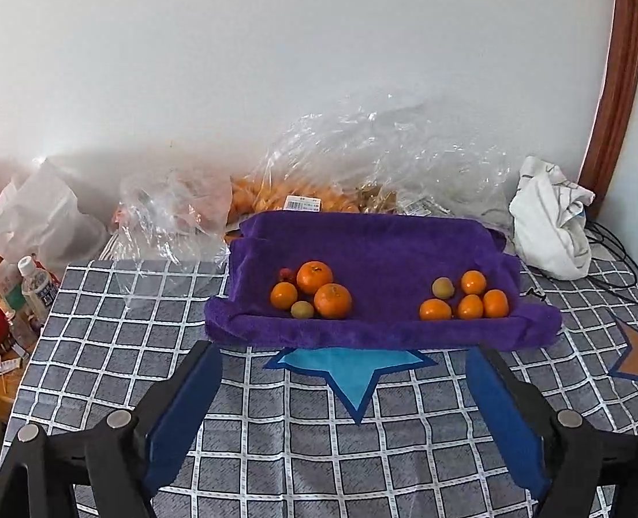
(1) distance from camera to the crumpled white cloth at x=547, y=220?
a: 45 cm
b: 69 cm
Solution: a
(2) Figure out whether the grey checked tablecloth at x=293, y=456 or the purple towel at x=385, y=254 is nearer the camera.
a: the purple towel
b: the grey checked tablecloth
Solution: b
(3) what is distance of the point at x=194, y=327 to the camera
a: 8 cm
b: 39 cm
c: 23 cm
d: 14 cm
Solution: b
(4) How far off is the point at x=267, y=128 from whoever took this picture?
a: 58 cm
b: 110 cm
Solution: a
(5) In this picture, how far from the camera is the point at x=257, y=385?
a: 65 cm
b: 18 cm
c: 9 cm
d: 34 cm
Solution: d
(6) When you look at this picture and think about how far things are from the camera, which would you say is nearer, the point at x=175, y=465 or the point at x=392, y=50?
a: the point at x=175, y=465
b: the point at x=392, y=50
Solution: a
